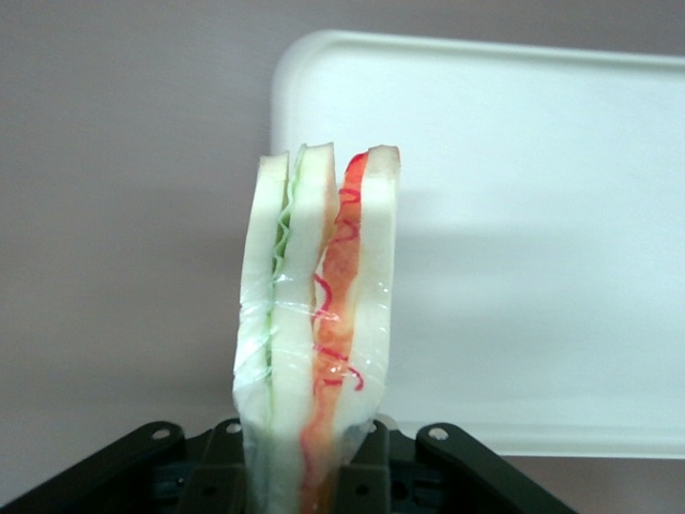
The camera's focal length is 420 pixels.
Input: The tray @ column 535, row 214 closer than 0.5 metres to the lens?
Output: Yes.
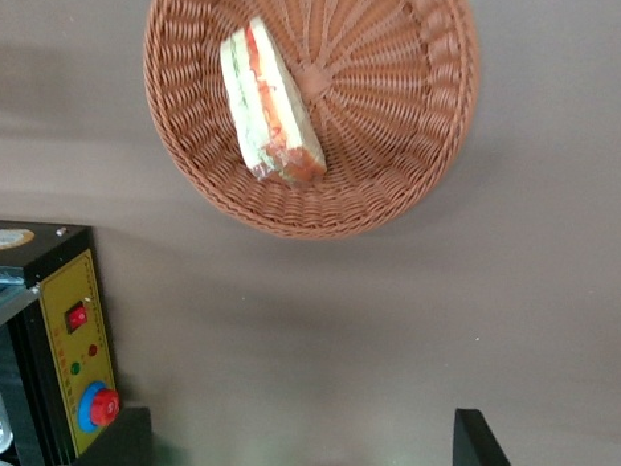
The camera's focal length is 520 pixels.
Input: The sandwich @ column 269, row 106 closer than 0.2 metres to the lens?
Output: No.
